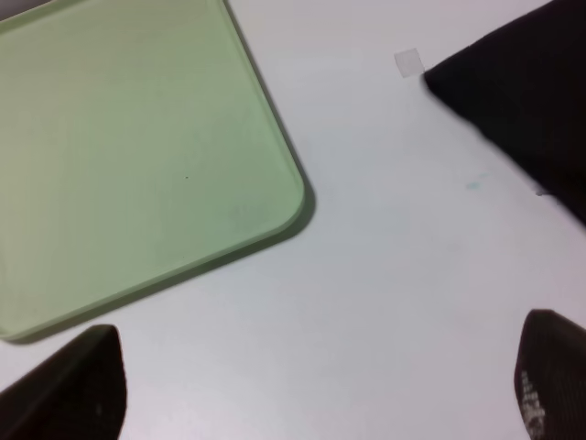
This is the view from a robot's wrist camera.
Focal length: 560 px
Input: Which sits further from the lens, the surface at (344, 195) or the surface at (167, 16)? Format: JSON
Output: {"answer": "surface at (167, 16)"}
Input: What depth does the camera see the surface at (28, 229) at in mm? Format: JSON
Output: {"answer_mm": 461}
Input: Tell me whether the surface at (155, 107) is closer to the camera than the surface at (47, 315). Format: JSON
Output: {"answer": false}
